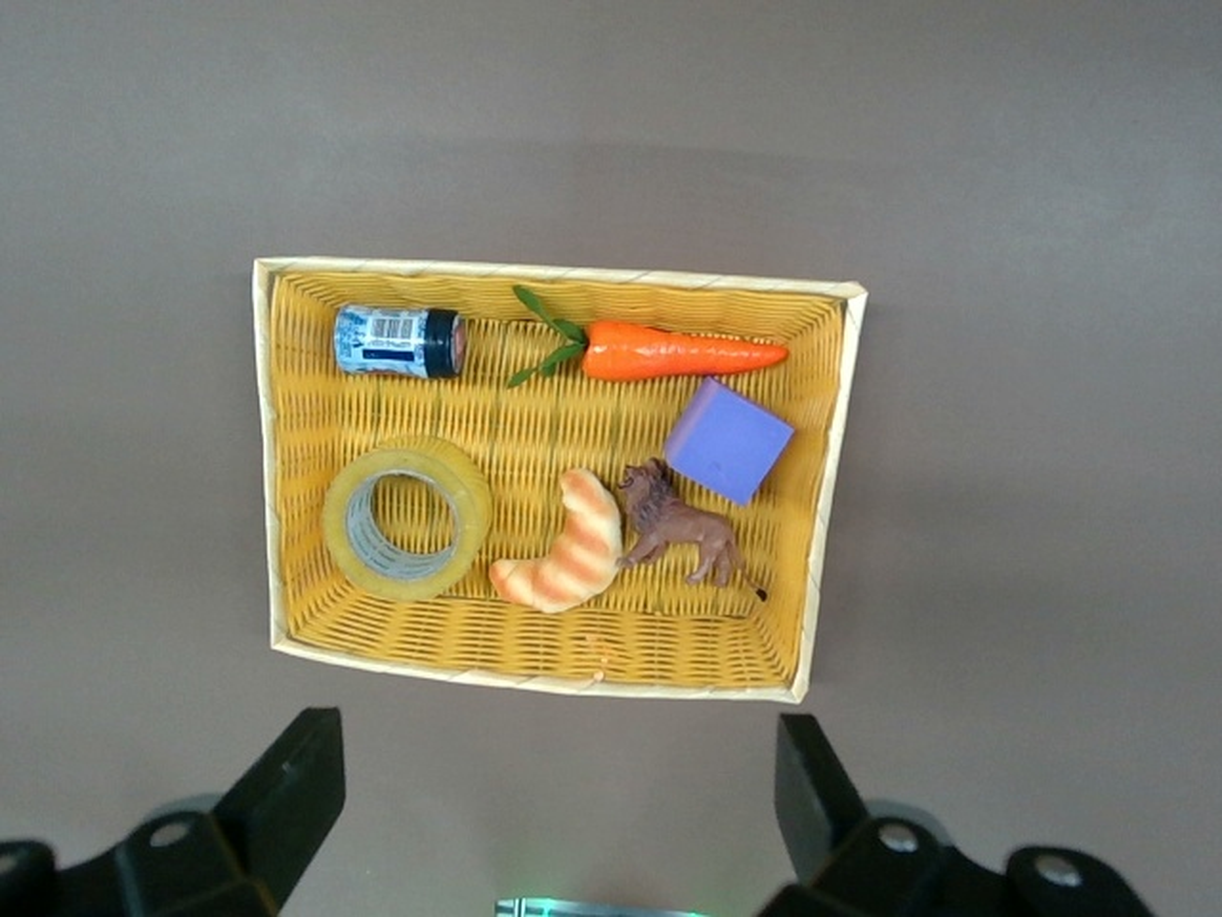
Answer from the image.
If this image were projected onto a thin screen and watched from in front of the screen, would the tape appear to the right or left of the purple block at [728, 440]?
left
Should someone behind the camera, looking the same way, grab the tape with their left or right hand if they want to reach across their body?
right
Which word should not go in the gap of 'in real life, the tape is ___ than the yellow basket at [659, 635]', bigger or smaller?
bigger
